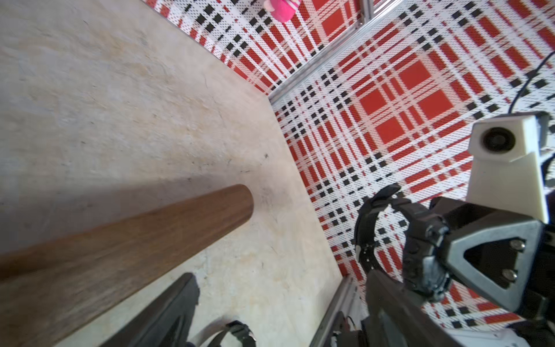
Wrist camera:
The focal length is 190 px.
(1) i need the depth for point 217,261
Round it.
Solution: Approx. 28 centimeters
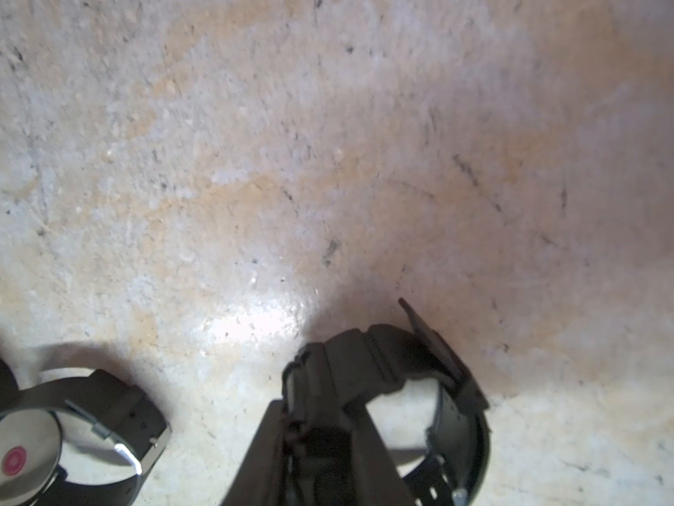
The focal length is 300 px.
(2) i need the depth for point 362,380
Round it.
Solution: Approx. 9 centimeters
